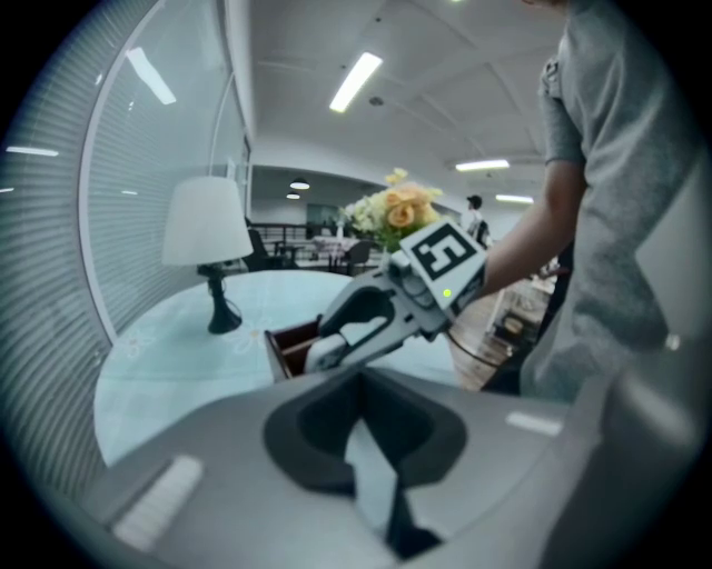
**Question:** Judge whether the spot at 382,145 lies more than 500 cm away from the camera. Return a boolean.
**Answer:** false

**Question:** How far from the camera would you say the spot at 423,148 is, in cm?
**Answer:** Looks like 338.7 cm.

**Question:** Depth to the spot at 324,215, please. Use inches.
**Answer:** 177.0 in from the camera.

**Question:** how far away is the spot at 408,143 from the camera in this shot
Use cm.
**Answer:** The camera is 323.9 cm from the spot at 408,143.

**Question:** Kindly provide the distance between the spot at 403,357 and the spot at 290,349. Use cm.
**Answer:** My estimate is 26.1 cm.

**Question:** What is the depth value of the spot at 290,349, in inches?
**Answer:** It's 8.3 in away.

